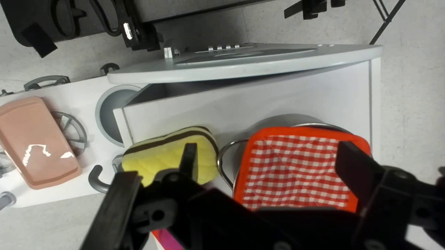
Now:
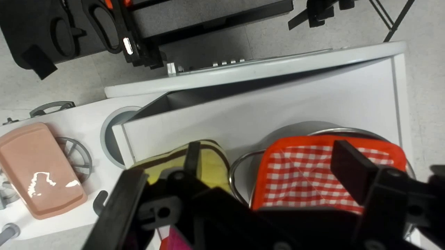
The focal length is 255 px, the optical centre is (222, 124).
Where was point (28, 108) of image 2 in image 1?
[20, 79]
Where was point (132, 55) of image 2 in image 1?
[132, 40]
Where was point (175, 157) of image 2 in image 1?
[170, 141]
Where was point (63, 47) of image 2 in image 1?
[64, 27]
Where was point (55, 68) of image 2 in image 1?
[55, 47]
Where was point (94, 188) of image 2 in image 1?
[89, 162]
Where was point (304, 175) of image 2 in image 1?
[282, 160]
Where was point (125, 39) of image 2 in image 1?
[125, 24]
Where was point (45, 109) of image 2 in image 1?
[39, 83]
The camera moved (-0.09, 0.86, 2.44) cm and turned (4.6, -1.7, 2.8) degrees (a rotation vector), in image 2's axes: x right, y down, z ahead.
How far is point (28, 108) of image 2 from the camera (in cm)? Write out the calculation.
In image 1: (20, 79)
Lens distortion: small
Without the rotation = (20, 79) rotated by (-4.6, 1.7, -2.8) degrees = (32, 110)
Parallax in x = 32 - 28 = 4 px, too small to triangulate
Estimated depth ≈ 108.8 cm
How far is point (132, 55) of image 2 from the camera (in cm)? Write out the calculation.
In image 1: (132, 40)
Lens distortion: small
Without the rotation = (132, 40) rotated by (-4.6, 1.7, -2.8) degrees = (139, 67)
Parallax in y = 67 - 55 = 12 px
Pixels from centre = 67 - 124 = -57 px
Depth = (focal length · move down - pixels from centre · move ahead) / parallax = (255 · 0.86 - (-57) · 2.44) / 12 = (219.3 - (-139.08)) / 12 = 358.38 / 12 = 29.9 cm
